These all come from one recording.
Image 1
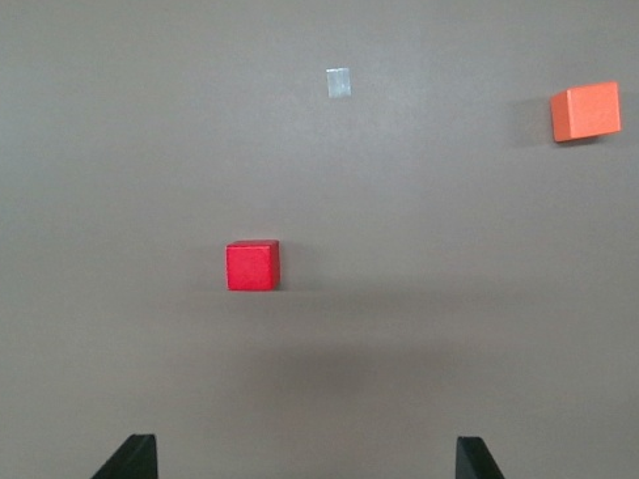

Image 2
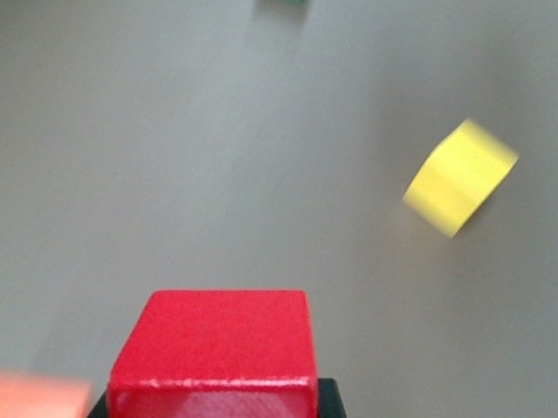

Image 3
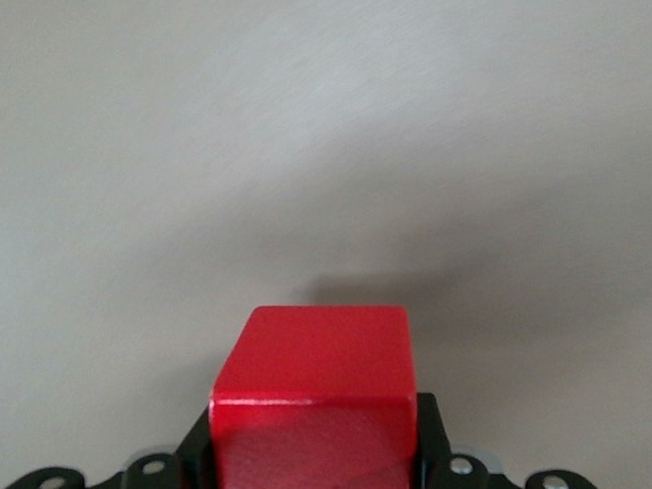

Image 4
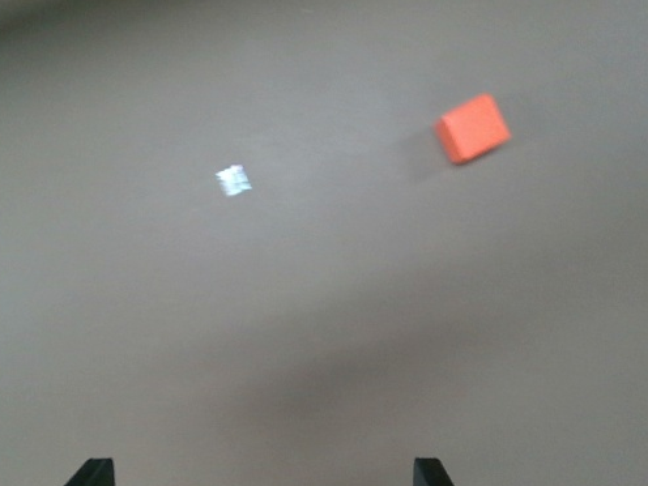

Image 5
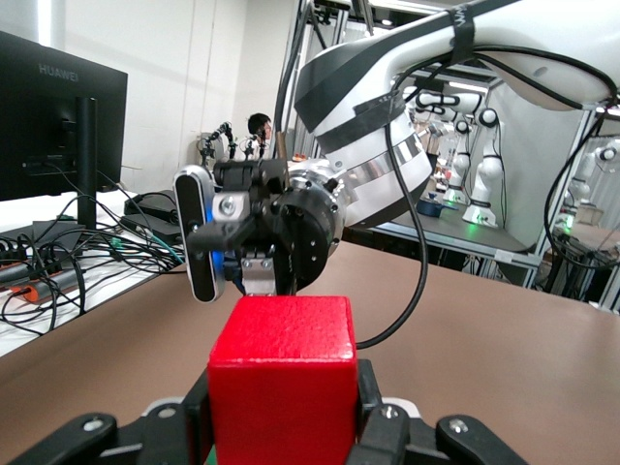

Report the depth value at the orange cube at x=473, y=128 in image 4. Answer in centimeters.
The range from the camera to the orange cube at x=473, y=128 in image 4 is 52.7 cm.
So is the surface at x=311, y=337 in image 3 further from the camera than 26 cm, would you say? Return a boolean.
False
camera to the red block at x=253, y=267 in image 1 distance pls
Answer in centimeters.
The camera sees the red block at x=253, y=267 in image 1 at a depth of 53.4 cm.
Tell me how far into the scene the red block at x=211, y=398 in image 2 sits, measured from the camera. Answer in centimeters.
The distance from the camera to the red block at x=211, y=398 in image 2 is 11.8 cm.
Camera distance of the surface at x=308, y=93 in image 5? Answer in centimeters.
The surface at x=308, y=93 in image 5 lies at roughly 37.5 cm from the camera.
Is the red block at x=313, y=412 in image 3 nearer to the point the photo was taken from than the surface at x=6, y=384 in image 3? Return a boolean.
True
